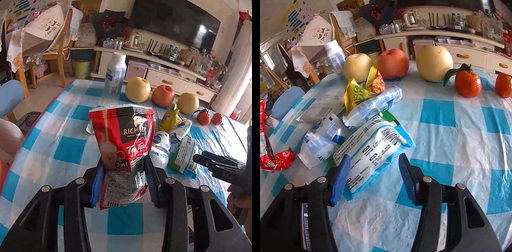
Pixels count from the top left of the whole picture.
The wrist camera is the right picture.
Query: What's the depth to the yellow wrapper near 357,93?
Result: 16.7 cm.
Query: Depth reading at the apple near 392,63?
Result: 22.8 cm.
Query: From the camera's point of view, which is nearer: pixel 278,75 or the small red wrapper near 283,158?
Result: The small red wrapper near 283,158.
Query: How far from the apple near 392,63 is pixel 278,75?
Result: 193.0 cm.
